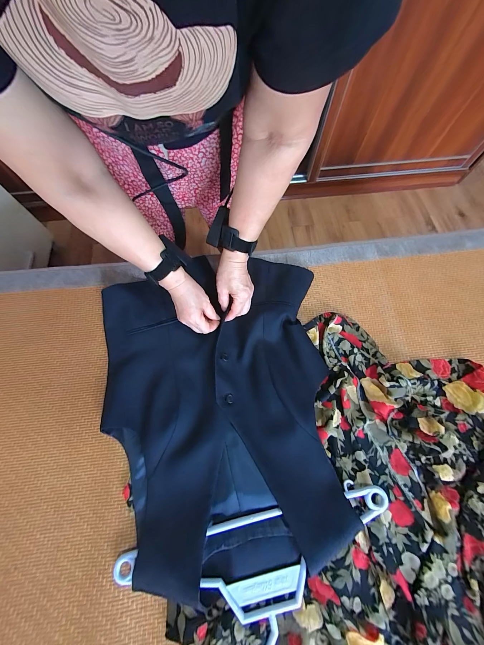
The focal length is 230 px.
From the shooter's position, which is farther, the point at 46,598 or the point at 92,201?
the point at 46,598

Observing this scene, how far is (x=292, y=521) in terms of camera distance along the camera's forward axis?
0.35m

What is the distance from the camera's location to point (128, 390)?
1.405 ft

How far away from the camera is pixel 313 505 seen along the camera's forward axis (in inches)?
13.70

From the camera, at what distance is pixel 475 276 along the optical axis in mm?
525

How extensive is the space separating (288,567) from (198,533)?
0.465ft

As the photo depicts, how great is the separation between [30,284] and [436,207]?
5.755 feet

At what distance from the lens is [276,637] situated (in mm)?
316

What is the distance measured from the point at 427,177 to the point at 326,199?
2.017 feet

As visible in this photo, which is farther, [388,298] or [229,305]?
[388,298]

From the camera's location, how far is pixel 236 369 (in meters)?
0.45

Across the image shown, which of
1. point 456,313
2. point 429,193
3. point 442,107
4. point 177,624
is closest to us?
point 177,624

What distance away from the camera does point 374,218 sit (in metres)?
1.21

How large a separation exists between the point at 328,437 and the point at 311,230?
104.5 centimetres

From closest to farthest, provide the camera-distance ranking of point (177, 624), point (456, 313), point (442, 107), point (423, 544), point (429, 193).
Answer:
point (177, 624) < point (423, 544) < point (456, 313) < point (442, 107) < point (429, 193)

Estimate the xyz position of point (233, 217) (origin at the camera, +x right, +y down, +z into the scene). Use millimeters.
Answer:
(-13, -165, 366)

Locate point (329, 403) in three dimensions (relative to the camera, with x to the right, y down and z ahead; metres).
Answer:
(0.161, 0.149, 0.426)

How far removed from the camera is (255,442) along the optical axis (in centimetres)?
39.8

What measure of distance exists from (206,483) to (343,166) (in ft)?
4.74

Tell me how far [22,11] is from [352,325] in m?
0.54

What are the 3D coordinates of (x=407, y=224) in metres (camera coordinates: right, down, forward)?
(0.842, -0.501, 1.183)

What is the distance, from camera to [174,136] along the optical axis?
0.28 metres

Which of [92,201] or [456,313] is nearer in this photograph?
[92,201]
